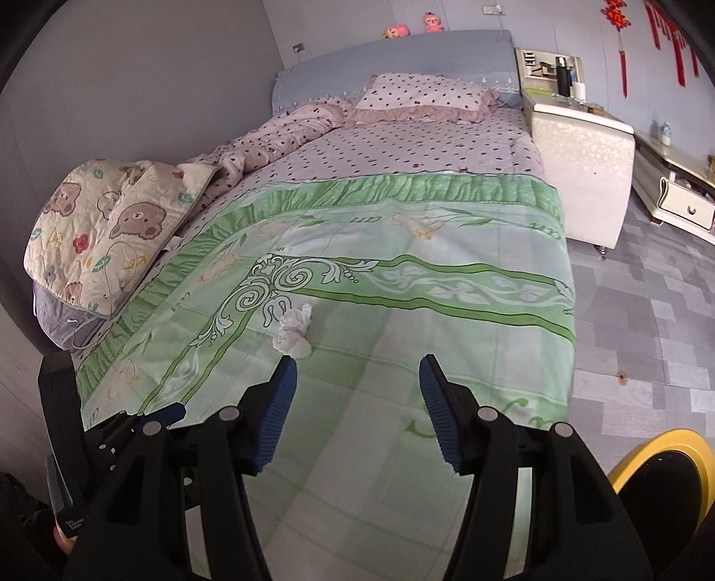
the point at (290, 515) range from camera: 0.196 meters
farther target (the point at (157, 249), the point at (568, 296)): The point at (157, 249)
the point at (218, 122) minus the point at (452, 72) depth: 0.414 meters
